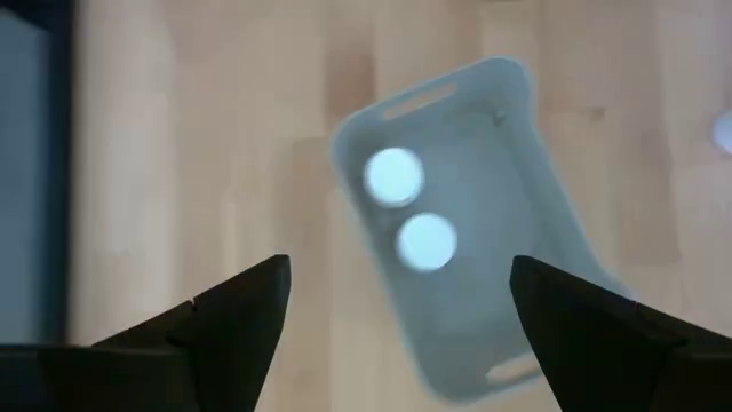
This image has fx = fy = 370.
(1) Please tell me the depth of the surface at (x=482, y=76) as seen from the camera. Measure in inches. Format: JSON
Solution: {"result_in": 9.7}
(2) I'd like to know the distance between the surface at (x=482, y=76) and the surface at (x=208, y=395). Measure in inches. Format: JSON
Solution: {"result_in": 9.5}
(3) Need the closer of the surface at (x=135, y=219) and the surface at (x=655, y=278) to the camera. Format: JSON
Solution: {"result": "surface at (x=655, y=278)"}
